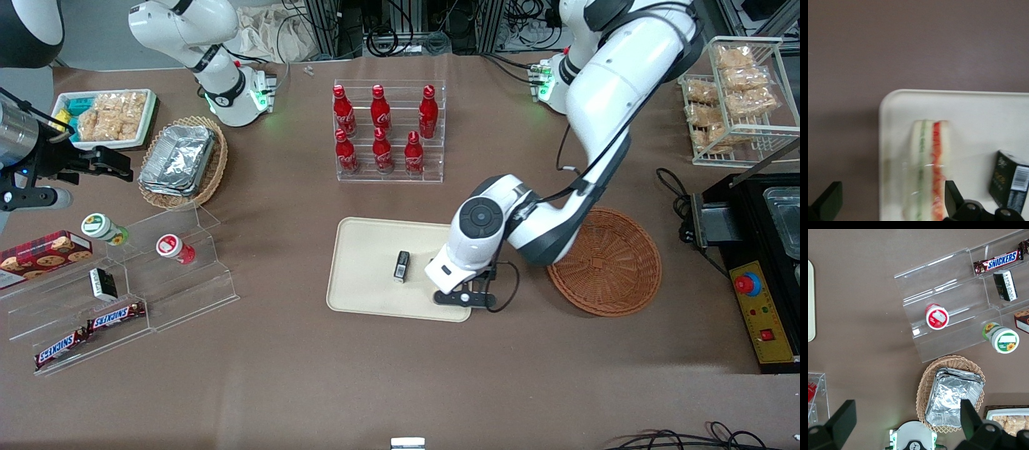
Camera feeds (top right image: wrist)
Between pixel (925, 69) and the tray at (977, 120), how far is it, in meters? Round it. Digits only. 0.11
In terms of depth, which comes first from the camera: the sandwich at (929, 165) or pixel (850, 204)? sandwich at (929, 165)
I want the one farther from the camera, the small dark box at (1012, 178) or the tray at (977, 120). tray
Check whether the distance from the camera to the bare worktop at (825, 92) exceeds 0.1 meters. yep
